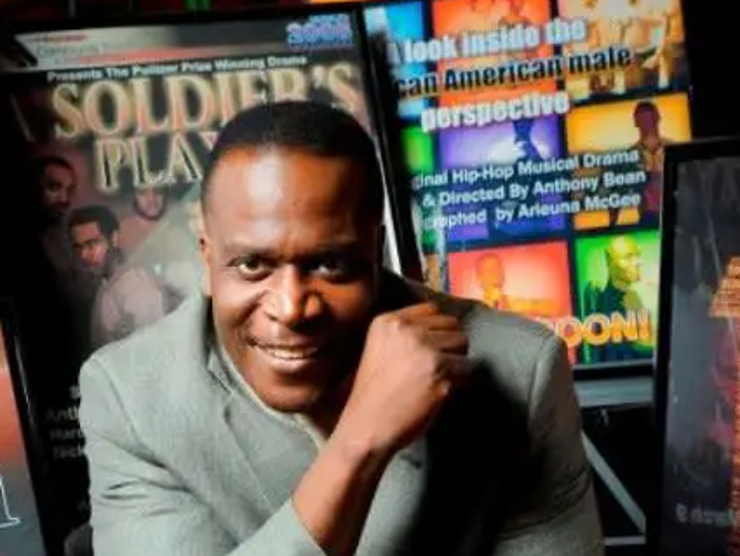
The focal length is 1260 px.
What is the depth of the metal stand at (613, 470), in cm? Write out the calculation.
Edges: (614, 374), (619, 547)
Physical size ≈ 33.9 cm
Size in pixels = √((619 − 614)² + (547 − 374)²) = 173 px
Depth = focal length × physical size ÷ size in pixels = 1260 × 33.9 ÷ 173 = 246.9 cm
